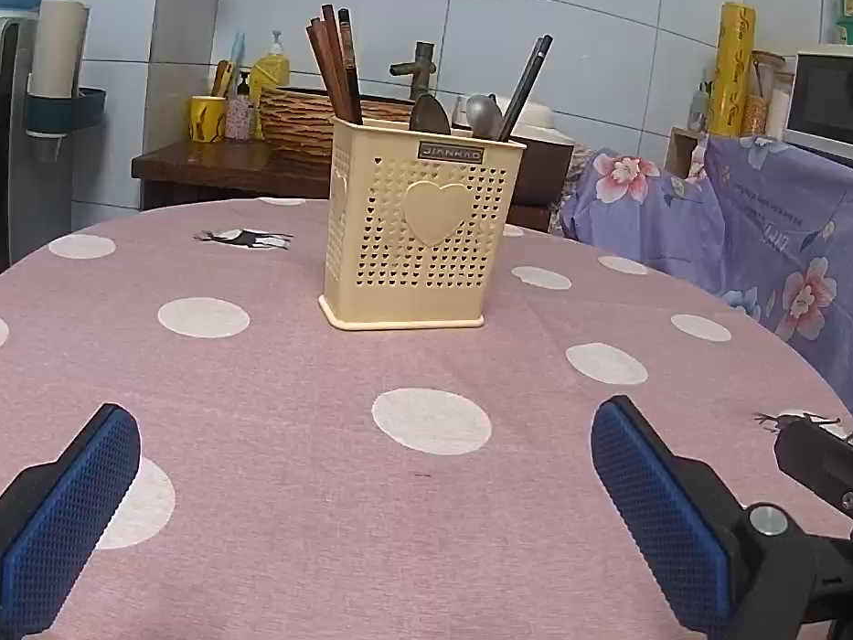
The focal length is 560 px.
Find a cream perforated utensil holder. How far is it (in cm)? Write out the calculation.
Pixel: (417, 206)
Opposite edges: (329, 222), (501, 236)
Span in pixels = √((501 − 329)² + (236 − 222)²) = 173 px
Physical span ≈ 13.5 cm
Distance = focal length × physical span ÷ span in pixels = 560 × 13.5 ÷ 173 = 43.7 cm
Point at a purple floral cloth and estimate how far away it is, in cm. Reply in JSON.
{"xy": [787, 263], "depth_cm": 84.3}
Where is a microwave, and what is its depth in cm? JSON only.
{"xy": [838, 99], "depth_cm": 82.6}
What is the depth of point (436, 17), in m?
1.33
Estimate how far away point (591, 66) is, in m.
1.35
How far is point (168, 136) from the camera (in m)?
1.15
